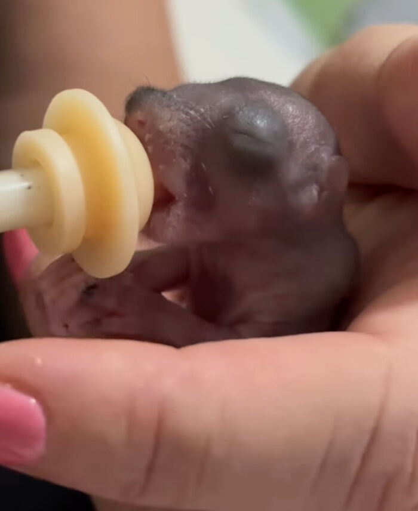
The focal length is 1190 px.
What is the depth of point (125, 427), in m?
0.121
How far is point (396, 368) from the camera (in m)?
0.133
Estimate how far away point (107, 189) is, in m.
0.126
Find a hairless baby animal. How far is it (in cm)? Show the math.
Pixel: (222, 223)
Edges: (60, 335), (327, 123)
Apparent size = √((327 − 60)² + (335 − 123)²) = 341 px
Real size ≈ 4.4 cm
Depth = focal length × real size ÷ apparent size = 1190 × 4.4 ÷ 341 = 15.4 cm
